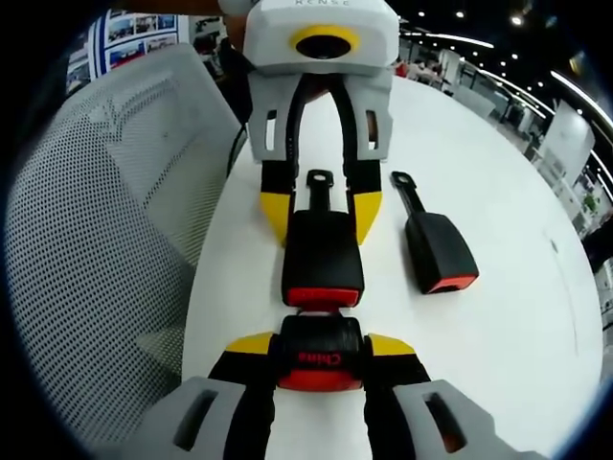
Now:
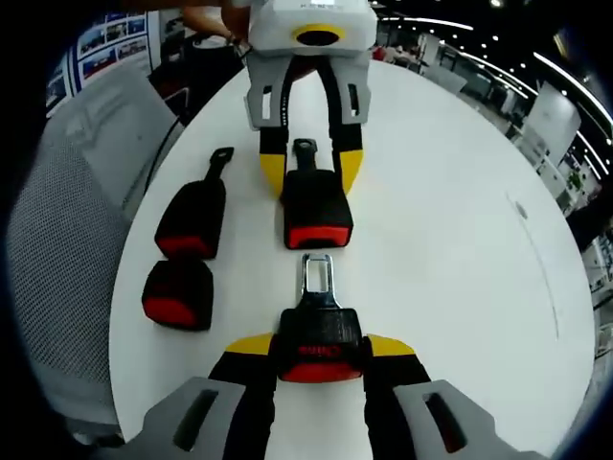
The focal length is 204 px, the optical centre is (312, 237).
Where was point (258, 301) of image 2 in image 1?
hidden
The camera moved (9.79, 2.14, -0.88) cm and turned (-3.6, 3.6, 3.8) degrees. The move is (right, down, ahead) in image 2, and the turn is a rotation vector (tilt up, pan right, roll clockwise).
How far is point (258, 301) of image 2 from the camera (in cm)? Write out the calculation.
Match in image 1: hidden, so can't triangulate
Depth ≈ 14.1 cm
